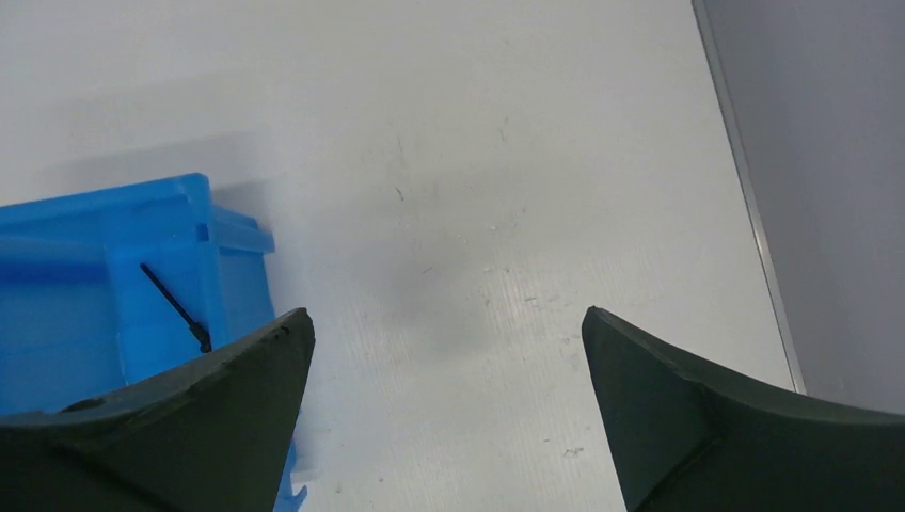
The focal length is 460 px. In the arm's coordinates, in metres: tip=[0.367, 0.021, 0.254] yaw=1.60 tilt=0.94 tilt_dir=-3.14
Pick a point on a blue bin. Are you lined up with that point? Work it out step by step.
Blue bin: pixel (80, 240)
Spot straight below the gripper: (443, 297)
Gap right in the image: about -0.265 m
Gap up in the image: about 0.042 m
Image right, in the arm's axes = (cos(yaw), sin(yaw)) = (cos(1.60), sin(1.60)) = (-0.029, 1.000)
Image up, in the arm's axes = (-sin(yaw), cos(yaw)) = (-1.000, -0.029)
Move = gap right * image right + gap up * image up = -0.265 * (-0.029, 1.000) + 0.042 * (-1.000, -0.029) = (-0.034, -0.266) m
Target = tip + move = (0.367, 0.021) + (-0.034, -0.266) = (0.333, -0.245) m
Length of the move = sqrt((-0.034)^2 + (-0.266)^2) = 0.268 m
Lined up (within 0.02 m)? 0.268 >= 0.02, so no
